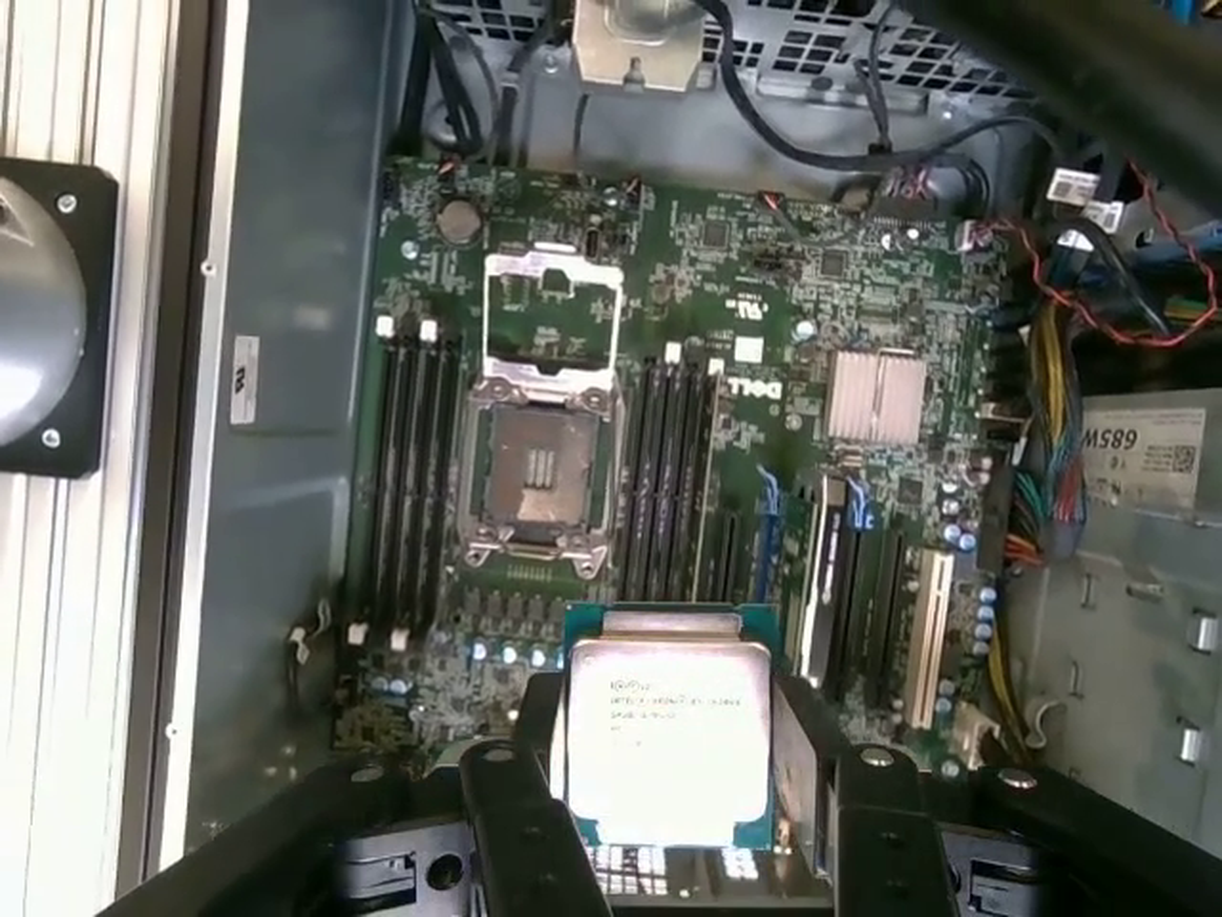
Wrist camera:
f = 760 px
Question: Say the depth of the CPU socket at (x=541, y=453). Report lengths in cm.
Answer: 36.6 centimeters

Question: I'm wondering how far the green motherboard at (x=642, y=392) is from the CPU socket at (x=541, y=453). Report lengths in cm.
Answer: 5.7 centimeters

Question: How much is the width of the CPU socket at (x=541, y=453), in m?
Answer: 0.073 meters

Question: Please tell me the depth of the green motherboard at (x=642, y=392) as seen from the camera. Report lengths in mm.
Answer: 362 millimeters

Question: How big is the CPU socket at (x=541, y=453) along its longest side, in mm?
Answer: 145 millimeters

